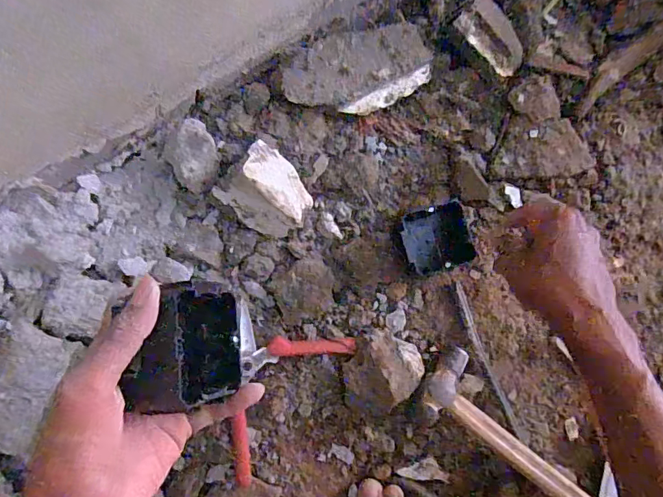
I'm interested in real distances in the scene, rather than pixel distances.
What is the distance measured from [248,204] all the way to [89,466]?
11.08 inches

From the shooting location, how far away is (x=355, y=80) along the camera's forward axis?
0.460 m

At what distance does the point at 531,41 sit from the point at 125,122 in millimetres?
445

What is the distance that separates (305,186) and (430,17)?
0.234 m

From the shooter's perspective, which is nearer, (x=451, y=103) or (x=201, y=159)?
(x=201, y=159)

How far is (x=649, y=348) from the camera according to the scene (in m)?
0.534

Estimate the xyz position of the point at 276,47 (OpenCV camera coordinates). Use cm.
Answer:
(-5.4, -19.5, 44.8)

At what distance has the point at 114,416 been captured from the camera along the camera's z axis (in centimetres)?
23.8

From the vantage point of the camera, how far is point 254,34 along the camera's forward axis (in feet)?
1.382

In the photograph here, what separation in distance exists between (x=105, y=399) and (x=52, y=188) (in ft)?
0.947

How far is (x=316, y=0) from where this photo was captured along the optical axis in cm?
42.9

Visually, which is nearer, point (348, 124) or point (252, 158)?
point (252, 158)

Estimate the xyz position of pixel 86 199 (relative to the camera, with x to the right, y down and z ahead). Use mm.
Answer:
(-238, -48, 449)

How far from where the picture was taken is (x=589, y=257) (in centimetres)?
52.3

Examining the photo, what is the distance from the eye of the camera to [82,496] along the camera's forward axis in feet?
0.742

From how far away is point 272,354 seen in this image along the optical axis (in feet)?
1.510

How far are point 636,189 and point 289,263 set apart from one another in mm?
408

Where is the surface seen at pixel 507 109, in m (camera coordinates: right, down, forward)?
(0.198, -0.157, 0.519)

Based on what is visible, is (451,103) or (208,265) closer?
(208,265)

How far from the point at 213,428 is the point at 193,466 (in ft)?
0.139

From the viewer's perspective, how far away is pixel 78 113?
0.378 metres
